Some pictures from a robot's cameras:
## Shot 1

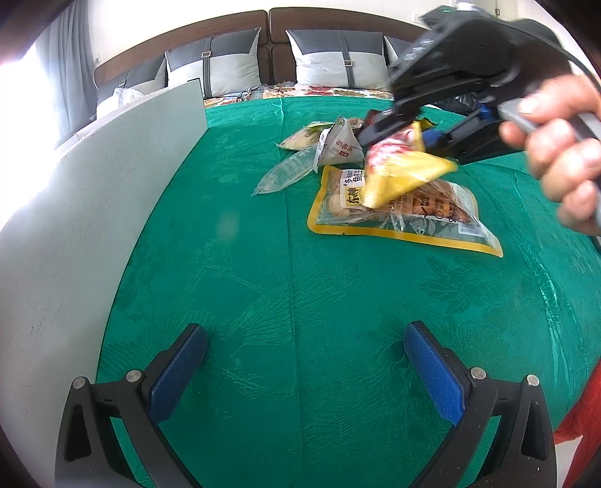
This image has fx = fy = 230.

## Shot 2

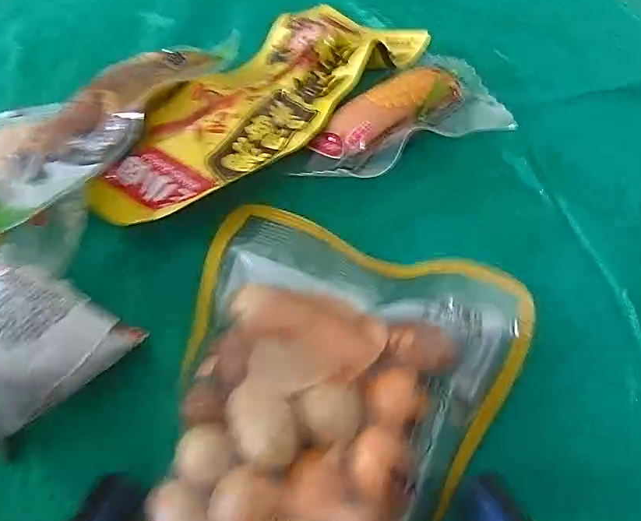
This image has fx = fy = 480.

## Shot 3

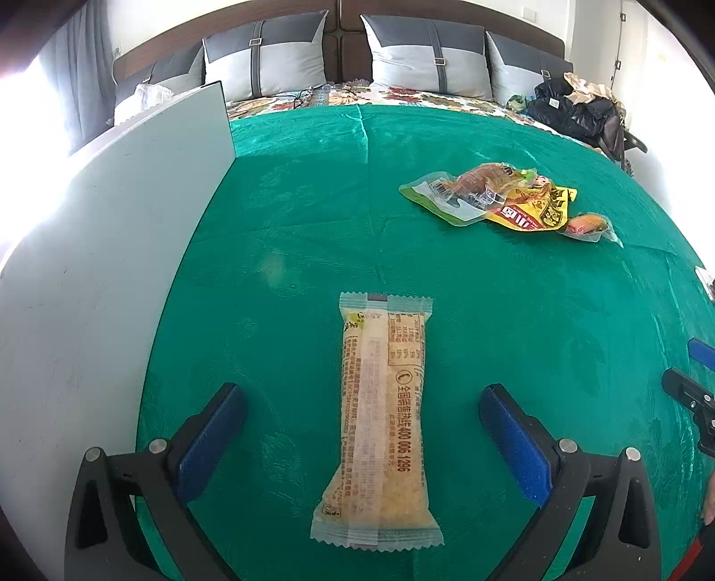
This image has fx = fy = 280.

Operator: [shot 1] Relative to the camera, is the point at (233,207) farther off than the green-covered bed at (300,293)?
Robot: Yes.
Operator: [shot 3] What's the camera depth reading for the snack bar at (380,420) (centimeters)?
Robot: I'd estimate 8.8 cm.
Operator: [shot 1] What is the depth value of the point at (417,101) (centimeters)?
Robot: The camera is 11.7 cm from the point at (417,101).
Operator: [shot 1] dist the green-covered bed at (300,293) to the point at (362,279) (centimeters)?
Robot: I get 3.8 cm.
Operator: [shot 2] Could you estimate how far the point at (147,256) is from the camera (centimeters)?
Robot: 14.8 cm.
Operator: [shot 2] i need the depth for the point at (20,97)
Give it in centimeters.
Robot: Close to 20.0 cm.
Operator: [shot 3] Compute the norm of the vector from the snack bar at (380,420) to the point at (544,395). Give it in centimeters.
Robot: It's about 8.5 cm.
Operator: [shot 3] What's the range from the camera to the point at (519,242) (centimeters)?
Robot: About 17.1 cm.
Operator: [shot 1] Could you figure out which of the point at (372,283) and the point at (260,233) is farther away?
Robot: The point at (260,233) is further away.
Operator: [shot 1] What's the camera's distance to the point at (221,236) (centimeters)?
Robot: It's roughly 16.1 cm from the lens.
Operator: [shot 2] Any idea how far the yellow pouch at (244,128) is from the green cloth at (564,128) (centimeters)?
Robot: Estimated: 14.1 cm.
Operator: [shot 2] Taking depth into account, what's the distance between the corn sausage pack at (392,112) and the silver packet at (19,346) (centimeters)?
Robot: Around 14.0 cm.
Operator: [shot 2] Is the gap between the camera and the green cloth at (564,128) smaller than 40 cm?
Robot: Yes.
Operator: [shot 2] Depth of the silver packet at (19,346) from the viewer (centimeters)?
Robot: The depth is 10.8 cm.
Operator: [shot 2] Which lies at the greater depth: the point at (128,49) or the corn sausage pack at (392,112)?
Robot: The point at (128,49) is farther.
